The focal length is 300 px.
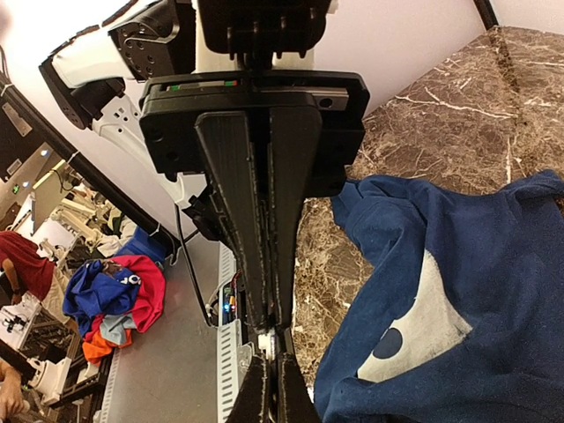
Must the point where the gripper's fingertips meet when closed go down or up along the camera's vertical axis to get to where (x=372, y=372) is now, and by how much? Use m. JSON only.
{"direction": "down", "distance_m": 0.074}

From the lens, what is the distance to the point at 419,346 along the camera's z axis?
0.199 metres

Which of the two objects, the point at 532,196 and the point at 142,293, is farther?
the point at 142,293

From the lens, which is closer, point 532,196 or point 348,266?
point 532,196

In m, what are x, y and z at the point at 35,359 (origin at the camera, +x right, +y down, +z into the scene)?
(-0.711, 0.441, 0.627)

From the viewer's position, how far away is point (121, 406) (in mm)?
450

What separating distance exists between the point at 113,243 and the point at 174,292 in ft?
0.877

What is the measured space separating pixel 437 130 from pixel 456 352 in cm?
35.5

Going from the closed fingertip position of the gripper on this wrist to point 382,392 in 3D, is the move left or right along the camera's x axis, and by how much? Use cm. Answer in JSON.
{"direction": "right", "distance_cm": 6.6}

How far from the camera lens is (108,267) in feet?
2.080

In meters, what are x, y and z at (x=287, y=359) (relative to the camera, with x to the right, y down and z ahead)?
(0.004, 0.045, 0.084)

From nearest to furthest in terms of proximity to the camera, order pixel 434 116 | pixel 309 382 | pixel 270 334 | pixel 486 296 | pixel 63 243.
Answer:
pixel 270 334 → pixel 486 296 → pixel 309 382 → pixel 434 116 → pixel 63 243

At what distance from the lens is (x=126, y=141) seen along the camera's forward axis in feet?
1.285

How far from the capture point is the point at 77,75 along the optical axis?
0.931 ft

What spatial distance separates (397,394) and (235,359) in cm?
26.9

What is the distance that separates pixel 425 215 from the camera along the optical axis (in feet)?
1.002

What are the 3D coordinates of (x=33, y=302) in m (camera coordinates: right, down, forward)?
(-2.416, 0.912, 2.272)

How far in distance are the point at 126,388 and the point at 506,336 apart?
61.9 cm

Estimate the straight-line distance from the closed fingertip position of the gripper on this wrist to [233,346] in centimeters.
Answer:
33.5

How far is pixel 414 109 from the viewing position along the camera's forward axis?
1.615 feet

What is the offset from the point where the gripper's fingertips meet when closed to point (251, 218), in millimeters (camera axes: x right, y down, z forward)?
(-8, -50, 9)

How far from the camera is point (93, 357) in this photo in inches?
22.83

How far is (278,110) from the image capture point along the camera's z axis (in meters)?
0.111

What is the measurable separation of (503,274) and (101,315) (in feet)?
2.403

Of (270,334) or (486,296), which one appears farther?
(486,296)

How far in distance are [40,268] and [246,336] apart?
2573 mm

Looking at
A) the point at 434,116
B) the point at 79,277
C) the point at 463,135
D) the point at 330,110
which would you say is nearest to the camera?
the point at 330,110
